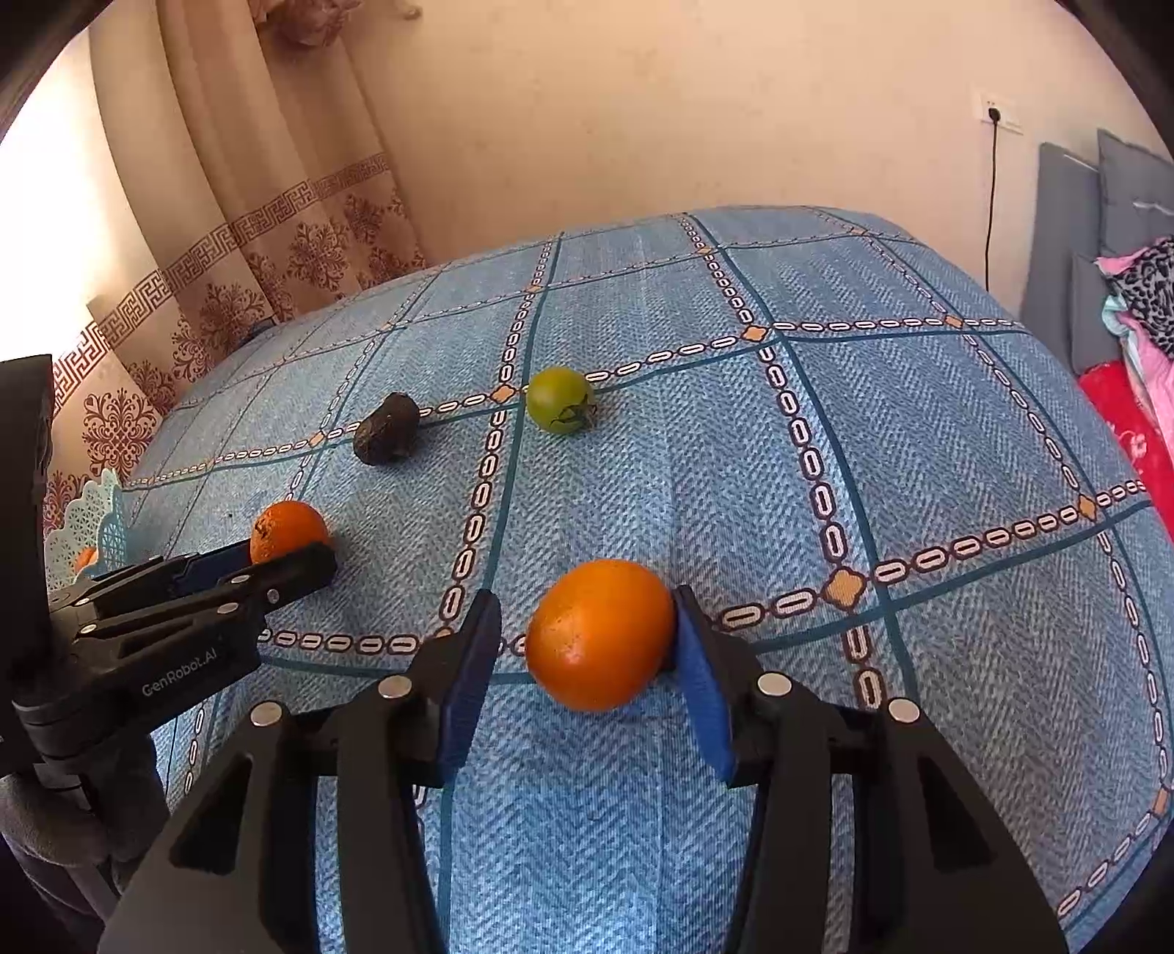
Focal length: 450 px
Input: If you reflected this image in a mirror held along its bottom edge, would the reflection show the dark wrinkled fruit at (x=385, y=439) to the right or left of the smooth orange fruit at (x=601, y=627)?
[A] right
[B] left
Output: [B]
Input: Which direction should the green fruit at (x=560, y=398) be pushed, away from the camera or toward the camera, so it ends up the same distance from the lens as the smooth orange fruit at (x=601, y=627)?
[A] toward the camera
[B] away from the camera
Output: [A]
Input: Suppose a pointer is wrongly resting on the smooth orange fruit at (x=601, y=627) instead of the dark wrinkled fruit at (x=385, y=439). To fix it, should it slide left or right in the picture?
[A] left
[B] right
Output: [A]
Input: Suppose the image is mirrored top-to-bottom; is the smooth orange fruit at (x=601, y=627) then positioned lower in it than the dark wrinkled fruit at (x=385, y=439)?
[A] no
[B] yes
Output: [A]
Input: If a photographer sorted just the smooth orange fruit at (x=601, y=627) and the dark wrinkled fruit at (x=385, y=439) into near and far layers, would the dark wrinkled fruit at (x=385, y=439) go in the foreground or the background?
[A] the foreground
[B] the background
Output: [B]
